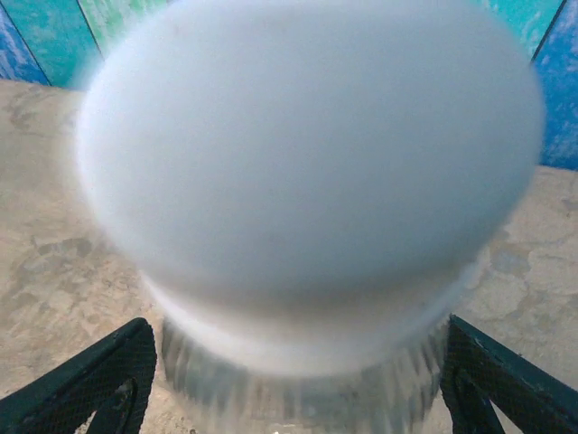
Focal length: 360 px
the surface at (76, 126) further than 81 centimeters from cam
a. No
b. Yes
a. No

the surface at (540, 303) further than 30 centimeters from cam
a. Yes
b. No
b. No

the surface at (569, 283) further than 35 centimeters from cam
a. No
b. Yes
a. No

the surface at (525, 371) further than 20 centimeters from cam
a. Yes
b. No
b. No

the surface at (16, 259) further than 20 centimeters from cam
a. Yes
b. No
a. Yes

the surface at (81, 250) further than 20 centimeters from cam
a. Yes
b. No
a. Yes

